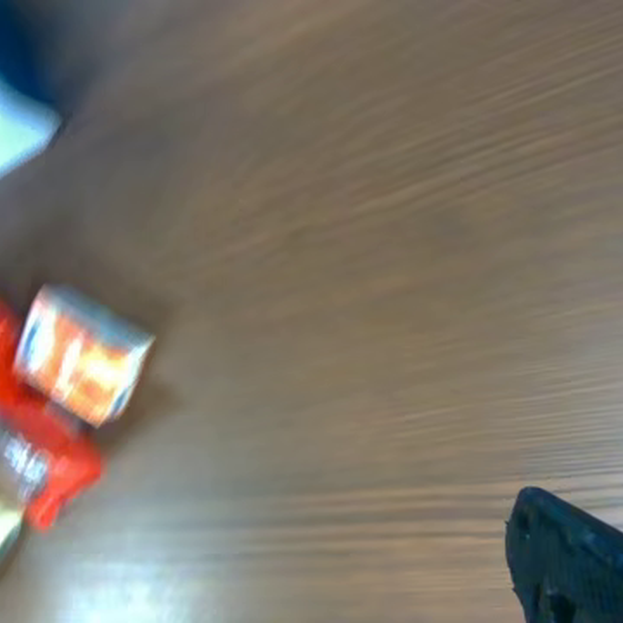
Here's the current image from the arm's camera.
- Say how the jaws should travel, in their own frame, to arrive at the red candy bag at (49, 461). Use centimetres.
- 11.1 cm left, 15.0 cm down and 19.4 cm forward
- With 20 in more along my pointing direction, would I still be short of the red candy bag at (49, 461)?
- no
